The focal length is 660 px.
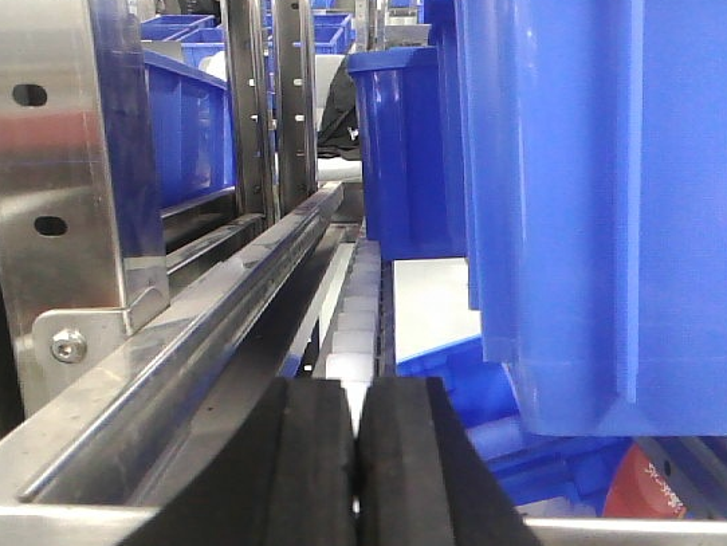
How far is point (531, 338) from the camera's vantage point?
217mm

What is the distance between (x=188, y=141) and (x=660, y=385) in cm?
64.7

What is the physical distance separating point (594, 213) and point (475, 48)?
0.09 m

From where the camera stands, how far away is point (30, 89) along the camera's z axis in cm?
24.5

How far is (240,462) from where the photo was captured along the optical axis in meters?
0.08

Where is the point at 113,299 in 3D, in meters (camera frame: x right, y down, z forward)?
(-0.106, 0.011, 0.280)

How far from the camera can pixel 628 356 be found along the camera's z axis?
21.0cm

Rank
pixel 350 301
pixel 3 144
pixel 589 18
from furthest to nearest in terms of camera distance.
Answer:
pixel 350 301, pixel 3 144, pixel 589 18

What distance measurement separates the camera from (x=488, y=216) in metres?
0.24

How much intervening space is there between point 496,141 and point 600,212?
0.04 m

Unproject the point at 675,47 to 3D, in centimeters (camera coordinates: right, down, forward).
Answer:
(8.9, -6.4, 18.9)

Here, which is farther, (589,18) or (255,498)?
(589,18)

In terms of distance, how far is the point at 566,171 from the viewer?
0.661ft

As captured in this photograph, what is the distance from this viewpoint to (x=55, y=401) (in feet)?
0.82

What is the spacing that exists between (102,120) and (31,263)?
7.0cm

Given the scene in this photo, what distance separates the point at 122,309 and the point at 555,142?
0.19 m

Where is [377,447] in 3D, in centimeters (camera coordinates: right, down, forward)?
(0.2, 2.3, 8.9)

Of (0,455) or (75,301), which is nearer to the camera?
(0,455)

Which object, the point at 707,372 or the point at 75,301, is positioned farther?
the point at 75,301

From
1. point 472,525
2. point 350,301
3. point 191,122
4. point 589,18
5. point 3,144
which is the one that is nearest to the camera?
point 472,525

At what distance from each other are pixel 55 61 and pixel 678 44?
0.690ft

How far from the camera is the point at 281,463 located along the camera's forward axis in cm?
8.2

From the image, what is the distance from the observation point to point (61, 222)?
0.27 meters
